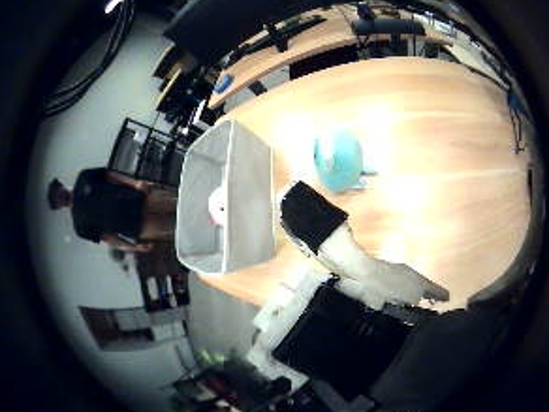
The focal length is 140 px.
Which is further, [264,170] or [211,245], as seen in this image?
[211,245]

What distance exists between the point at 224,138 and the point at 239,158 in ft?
0.471

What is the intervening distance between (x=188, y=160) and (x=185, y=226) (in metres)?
0.205

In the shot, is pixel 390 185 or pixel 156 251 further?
pixel 156 251

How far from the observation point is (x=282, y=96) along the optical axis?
16.53 inches

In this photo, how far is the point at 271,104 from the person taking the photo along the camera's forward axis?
445 mm

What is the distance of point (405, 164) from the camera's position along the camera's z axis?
8.58 inches

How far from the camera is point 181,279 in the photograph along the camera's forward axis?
6.711ft

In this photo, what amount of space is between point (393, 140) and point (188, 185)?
0.563 metres

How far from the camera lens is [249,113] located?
506 mm

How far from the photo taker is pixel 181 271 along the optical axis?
6.486 ft

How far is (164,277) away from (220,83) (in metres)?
2.674

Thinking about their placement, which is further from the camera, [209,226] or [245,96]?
[245,96]

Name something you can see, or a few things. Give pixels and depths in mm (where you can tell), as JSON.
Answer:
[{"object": "dark chair", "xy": [388, 27]}, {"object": "toy", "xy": [337, 157], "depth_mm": 192}, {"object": "pale rectangular container", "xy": [224, 200]}]

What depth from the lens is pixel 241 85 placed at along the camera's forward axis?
486 millimetres

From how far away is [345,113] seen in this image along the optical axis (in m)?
0.298

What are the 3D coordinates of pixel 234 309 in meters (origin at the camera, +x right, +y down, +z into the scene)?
(-0.485, 1.236, 1.434)

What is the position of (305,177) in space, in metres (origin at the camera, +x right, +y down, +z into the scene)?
(0.077, -0.070, 0.343)
